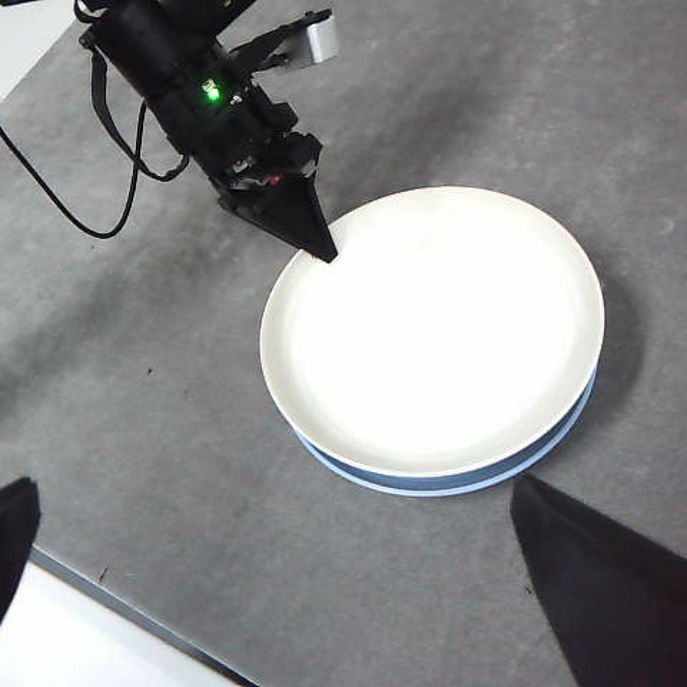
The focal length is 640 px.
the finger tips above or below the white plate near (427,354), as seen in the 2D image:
below
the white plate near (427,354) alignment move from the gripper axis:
0.098 metres right, 0.087 metres down
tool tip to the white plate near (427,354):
0.311 metres
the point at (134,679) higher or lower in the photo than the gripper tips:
lower
